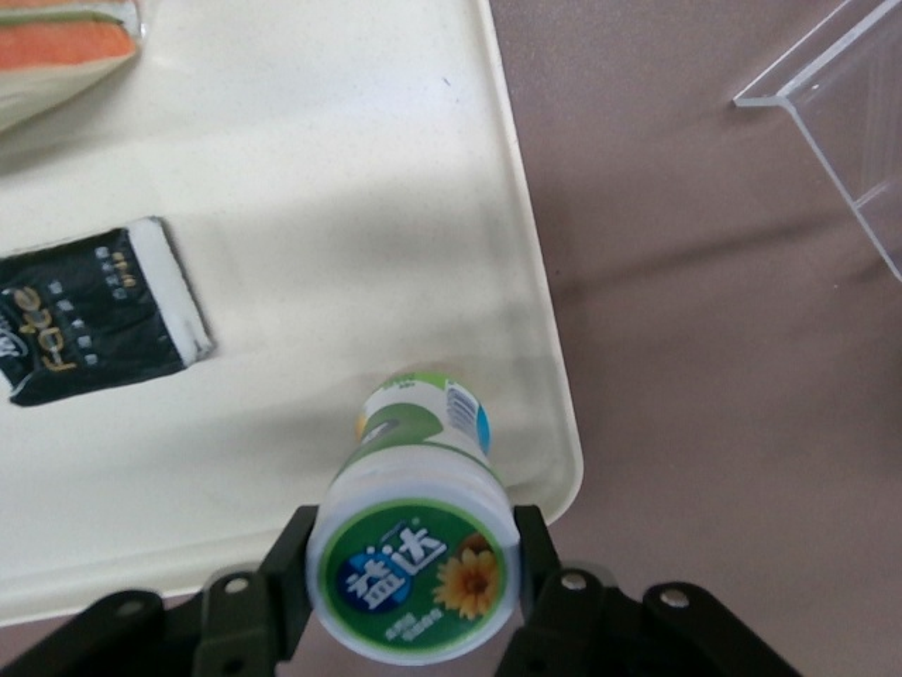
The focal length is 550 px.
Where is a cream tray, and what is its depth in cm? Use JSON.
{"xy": [338, 212], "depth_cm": 19.9}
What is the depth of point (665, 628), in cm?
9.3
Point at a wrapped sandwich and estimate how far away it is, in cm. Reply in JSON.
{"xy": [64, 35], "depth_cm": 15.7}
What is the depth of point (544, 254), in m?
0.20
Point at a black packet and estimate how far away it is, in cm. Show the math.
Location: (93, 327)
Endpoints: (75, 242), (115, 387)
Size in the image = sqrt((115 - 75)**2 + (387 - 242)**2) = 150 px
Actual size ~ 5.3 cm
Distance = focal length * actual size / size in the image = 550 * 5.3 / 150 = 19.4 cm
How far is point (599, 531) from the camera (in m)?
0.25
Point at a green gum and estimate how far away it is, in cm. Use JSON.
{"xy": [415, 550], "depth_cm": 13.0}
